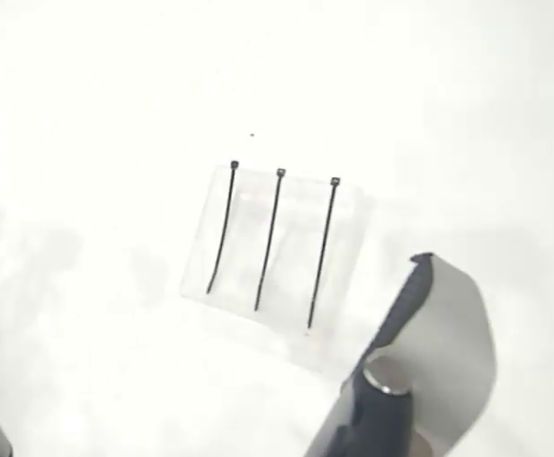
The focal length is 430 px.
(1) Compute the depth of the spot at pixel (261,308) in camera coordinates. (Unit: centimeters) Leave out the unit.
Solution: 28.8
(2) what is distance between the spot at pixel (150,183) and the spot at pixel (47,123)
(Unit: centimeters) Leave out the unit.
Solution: 13.7
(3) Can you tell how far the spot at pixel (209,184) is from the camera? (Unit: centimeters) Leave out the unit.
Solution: 31.1
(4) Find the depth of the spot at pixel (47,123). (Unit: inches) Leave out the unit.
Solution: 14.1
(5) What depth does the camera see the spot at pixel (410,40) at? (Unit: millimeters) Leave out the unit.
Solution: 298
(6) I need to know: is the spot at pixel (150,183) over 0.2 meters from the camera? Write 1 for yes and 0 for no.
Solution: 1
